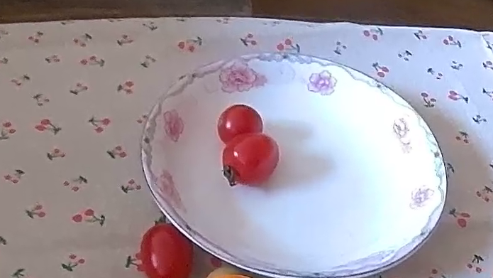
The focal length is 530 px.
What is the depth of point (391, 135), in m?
0.350
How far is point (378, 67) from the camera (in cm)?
42.9
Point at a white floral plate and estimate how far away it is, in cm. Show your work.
Pixel: (352, 195)
Edge pixels: (141, 137), (444, 198)
Span in pixels = √((444 − 141)² + (198 − 137)²) = 309 px
True span ≈ 18.2 cm
Depth = focal length × true span ÷ span in pixels = 530 × 18.2 ÷ 309 = 31.2 cm
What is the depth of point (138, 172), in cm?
33.6
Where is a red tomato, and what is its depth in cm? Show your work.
Pixel: (167, 254)
Edge pixels: (140, 254), (192, 254)
Span in pixels = 192 − 140 = 52 px
True span ≈ 2.7 cm
Depth = focal length × true span ÷ span in pixels = 530 × 2.7 ÷ 52 = 27.5 cm
